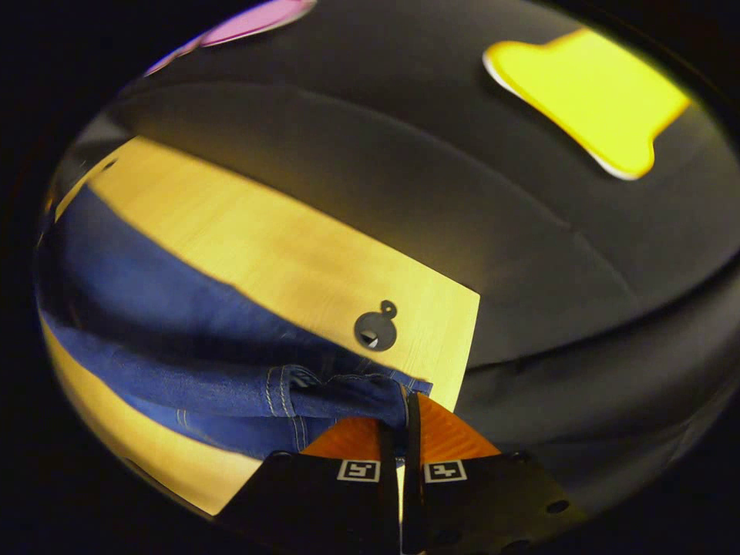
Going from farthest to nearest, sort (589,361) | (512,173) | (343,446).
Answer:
(589,361)
(512,173)
(343,446)

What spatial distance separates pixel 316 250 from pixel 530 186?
359 millimetres

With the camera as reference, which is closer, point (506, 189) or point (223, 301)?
point (506, 189)

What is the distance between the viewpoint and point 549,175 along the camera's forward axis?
0.168 m

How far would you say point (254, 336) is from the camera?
0.306 meters

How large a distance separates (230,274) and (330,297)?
173mm

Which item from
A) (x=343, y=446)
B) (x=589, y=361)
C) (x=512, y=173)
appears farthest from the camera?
(x=589, y=361)

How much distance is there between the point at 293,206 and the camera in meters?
0.482

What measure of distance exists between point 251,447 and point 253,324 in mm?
193

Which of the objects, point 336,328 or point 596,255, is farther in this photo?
point 336,328

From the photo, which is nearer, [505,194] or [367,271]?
[505,194]

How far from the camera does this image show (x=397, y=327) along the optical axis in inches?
15.56

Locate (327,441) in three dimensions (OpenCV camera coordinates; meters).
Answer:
(-0.022, 0.081, 0.085)

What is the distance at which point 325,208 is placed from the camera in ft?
1.531

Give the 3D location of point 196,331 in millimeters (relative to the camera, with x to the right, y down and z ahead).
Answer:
(-252, 84, 281)

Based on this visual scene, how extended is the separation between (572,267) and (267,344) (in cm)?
42.4

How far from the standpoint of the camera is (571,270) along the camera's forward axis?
24.5cm

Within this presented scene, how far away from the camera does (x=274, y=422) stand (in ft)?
0.772

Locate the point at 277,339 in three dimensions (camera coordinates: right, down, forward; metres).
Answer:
(-0.129, 0.095, 0.314)

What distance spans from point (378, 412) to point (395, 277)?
35.7 cm

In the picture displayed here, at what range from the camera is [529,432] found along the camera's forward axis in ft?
1.116

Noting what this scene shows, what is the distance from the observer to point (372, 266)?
457 mm

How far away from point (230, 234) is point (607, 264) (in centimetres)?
59.1
